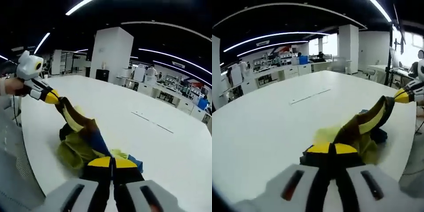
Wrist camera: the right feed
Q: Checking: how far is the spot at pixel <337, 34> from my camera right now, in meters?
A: Its depth is about 4.268 meters.
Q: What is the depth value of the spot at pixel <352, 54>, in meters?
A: About 3.652 meters from the camera.
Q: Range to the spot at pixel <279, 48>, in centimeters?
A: The spot at pixel <279, 48> sits about 553.8 centimeters away.
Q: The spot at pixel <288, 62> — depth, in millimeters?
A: Estimated at 4963 millimeters.
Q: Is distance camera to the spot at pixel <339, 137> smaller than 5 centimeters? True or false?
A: False
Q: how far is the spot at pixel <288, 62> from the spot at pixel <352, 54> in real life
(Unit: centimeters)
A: Straight line: 366.4 centimeters.
